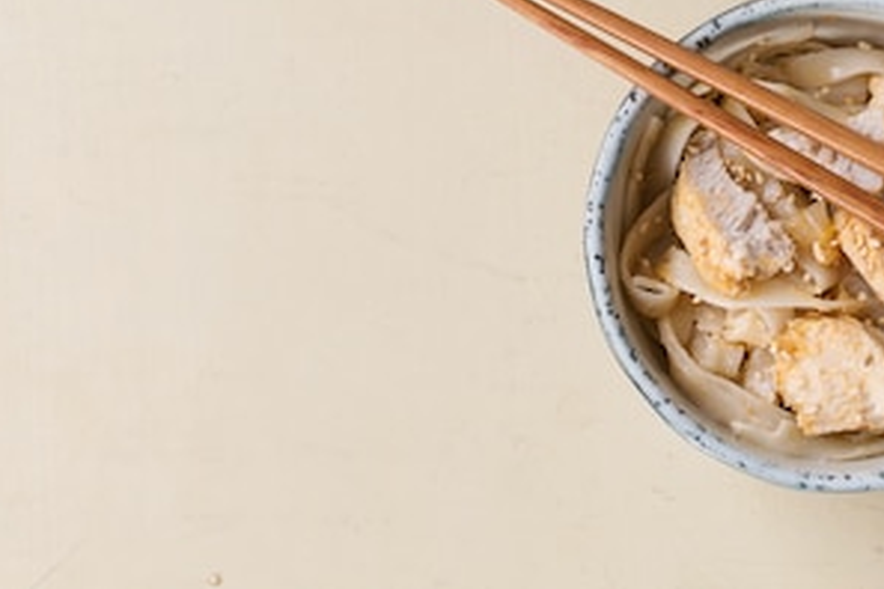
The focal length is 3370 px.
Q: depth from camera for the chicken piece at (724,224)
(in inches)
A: 29 inches
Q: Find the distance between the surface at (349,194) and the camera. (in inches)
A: 32 inches
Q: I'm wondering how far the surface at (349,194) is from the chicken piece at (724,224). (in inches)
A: 4 inches
